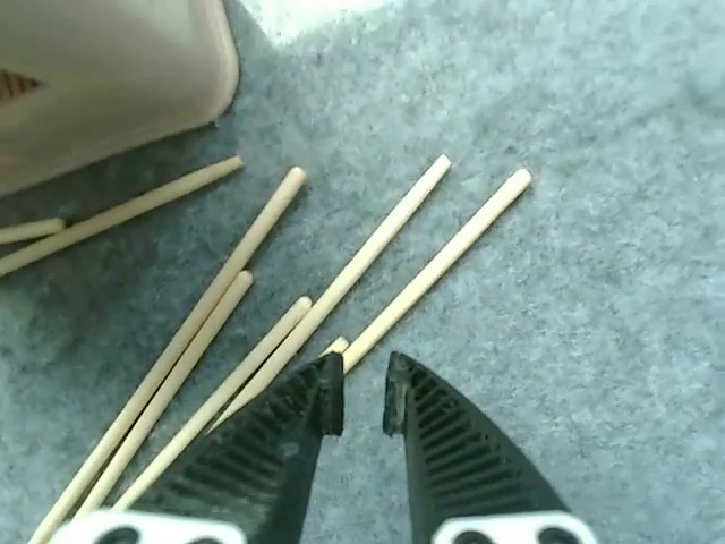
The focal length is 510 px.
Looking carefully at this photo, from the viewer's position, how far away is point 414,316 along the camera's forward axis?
0.172 metres

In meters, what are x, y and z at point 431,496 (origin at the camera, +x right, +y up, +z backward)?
(0.009, -0.037, -0.084)

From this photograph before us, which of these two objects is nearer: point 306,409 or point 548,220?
point 306,409

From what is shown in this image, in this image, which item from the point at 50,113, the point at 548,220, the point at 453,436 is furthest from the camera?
the point at 548,220

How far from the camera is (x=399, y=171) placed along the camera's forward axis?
0.168 metres

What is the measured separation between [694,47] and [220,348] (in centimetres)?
18.0

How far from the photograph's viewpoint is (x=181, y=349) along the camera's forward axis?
182 mm

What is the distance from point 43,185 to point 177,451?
0.110 meters

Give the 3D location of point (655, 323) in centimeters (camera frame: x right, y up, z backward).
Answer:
(8.8, -1.6, -16.1)

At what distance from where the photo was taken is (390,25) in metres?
0.165

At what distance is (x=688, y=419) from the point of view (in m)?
0.162

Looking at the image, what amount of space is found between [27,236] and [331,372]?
14.0 cm

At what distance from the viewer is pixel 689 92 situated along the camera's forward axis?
0.153 m

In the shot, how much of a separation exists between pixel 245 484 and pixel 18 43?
96 millimetres

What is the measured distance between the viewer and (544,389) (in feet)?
0.552

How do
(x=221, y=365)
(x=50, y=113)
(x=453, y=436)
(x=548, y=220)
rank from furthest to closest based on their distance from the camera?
1. (x=221, y=365)
2. (x=548, y=220)
3. (x=50, y=113)
4. (x=453, y=436)

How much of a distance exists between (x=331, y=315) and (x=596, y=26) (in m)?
0.123

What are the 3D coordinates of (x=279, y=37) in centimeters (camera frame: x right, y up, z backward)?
(-3.2, 7.8, -17.1)

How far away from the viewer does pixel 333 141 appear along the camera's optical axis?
0.171 meters

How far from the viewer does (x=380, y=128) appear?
0.551 ft

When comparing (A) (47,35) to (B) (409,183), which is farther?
(B) (409,183)

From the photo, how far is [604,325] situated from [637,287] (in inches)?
0.61
